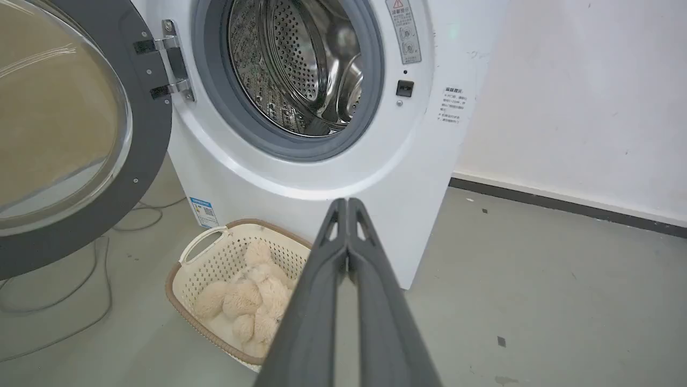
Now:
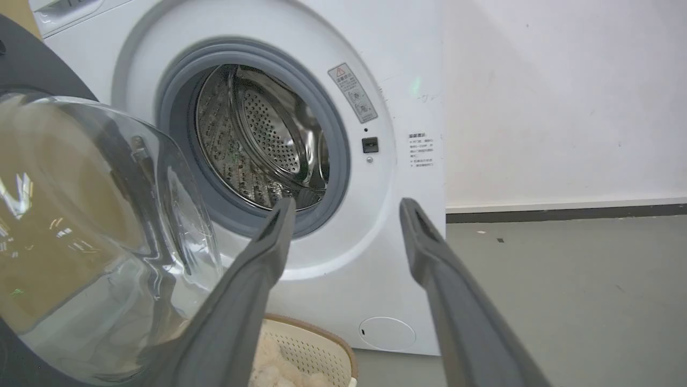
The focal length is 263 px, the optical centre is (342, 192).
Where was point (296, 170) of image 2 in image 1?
[313, 97]
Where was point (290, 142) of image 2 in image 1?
[313, 66]
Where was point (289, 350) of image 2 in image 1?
[277, 257]
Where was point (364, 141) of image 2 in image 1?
[400, 82]
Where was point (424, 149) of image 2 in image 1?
[455, 105]
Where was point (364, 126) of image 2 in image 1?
[405, 67]
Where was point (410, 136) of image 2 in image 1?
[446, 89]
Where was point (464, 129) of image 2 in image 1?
[488, 97]
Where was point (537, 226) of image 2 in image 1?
[522, 208]
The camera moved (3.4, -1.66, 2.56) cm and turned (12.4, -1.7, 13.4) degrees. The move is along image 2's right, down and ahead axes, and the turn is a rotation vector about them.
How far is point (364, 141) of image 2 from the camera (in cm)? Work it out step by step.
Same point in image 1: (400, 82)
Lens distortion: small
Without the rotation = (400, 82) rotated by (-12.4, 1.7, -13.4) degrees = (385, 133)
Shift in x = 385 - 364 = 21 px
Pixels from centre = 385 - 342 = 43 px
Depth = (focal length * move right - pixels from centre * move ahead) / shift = (263 * 3.4 - 43 * 2.56) / 21 = (894.2 - 110.08) / 21 = 784.12 / 21 = 37.3 cm
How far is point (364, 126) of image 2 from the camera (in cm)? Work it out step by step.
Same point in image 1: (405, 67)
Lens distortion: small
Without the rotation = (405, 67) rotated by (-12.4, 1.7, -13.4) degrees = (386, 119)
Shift in x = 386 - 364 = 22 px
Pixels from centre = 386 - 342 = 44 px
Depth = (focal length * move right - pixels from centre * move ahead) / shift = (263 * 3.4 - 44 * 2.56) / 22 = (894.2 - 112.64) / 22 = 781.56 / 22 = 35.5 cm
